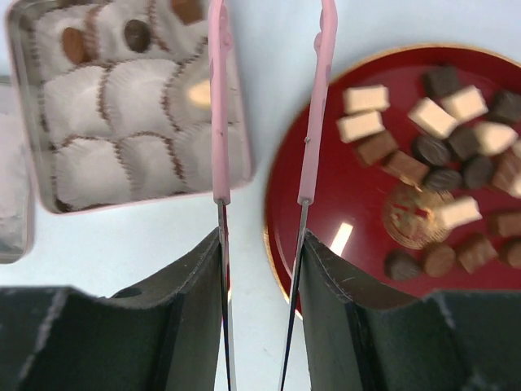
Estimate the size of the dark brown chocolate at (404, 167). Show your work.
True size ≈ 3.5 cm
Edges: (389, 158), (422, 178)
Apparent size = √((422 − 389)² + (178 − 158)²) = 39 px
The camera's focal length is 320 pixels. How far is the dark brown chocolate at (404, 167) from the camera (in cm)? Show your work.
Distance = focal length × true size ÷ apparent size = 320 × 3.5 ÷ 39 = 28.7 cm
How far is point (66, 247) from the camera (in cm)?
32.2
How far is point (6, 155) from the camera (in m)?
0.315
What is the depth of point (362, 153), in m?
0.289
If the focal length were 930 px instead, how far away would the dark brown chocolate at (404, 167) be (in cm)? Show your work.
Distance = focal length × true size ÷ apparent size = 930 × 3.5 ÷ 39 = 83.5 cm
